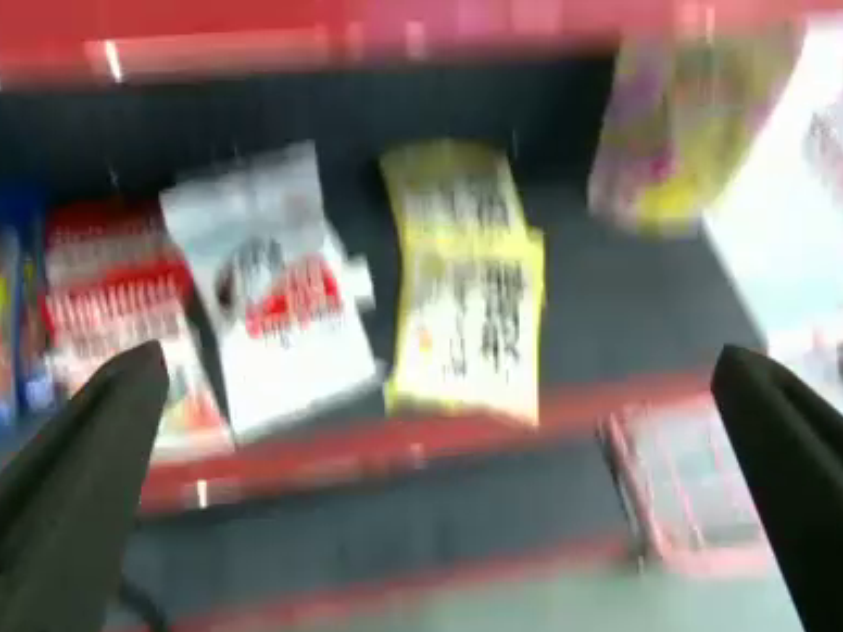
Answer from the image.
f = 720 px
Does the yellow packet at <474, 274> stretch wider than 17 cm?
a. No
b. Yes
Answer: a
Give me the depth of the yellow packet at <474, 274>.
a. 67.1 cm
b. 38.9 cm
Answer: a
